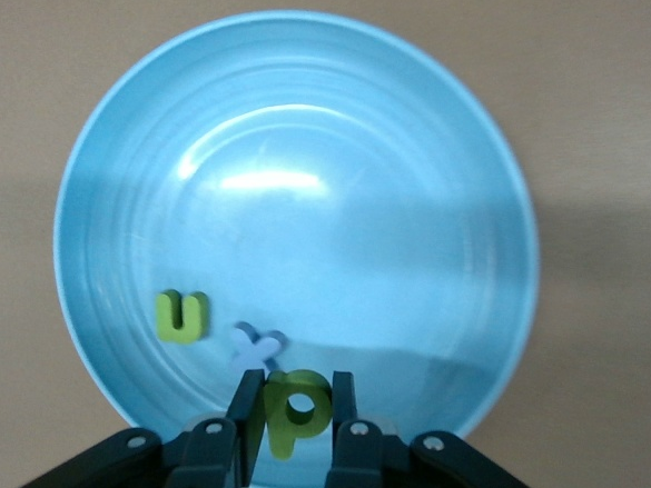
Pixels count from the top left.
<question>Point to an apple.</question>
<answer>This image doesn't seem to have an apple in it.</answer>
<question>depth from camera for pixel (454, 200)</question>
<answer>Maybe 17.6 cm.</answer>
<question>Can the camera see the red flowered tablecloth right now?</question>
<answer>no</answer>
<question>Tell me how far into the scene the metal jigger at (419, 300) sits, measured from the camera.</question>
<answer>I can't spot any metal jigger.</answer>
